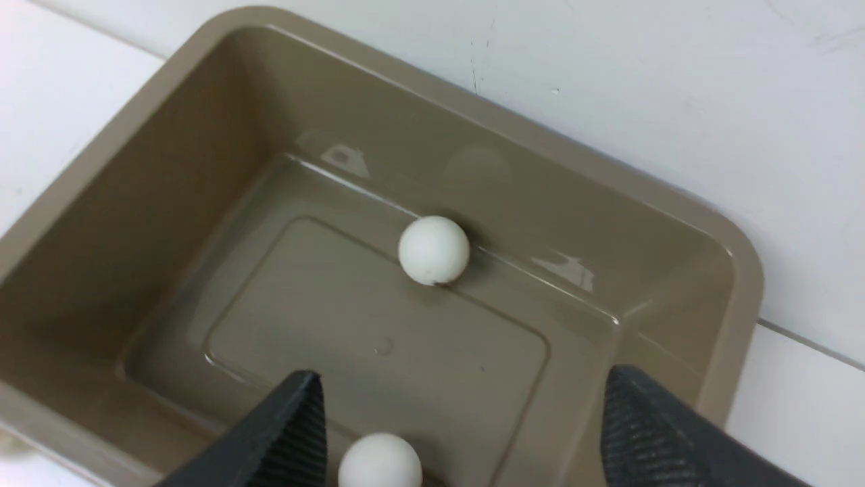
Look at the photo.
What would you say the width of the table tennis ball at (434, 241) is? 40 millimetres
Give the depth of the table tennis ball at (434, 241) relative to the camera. 338 millimetres
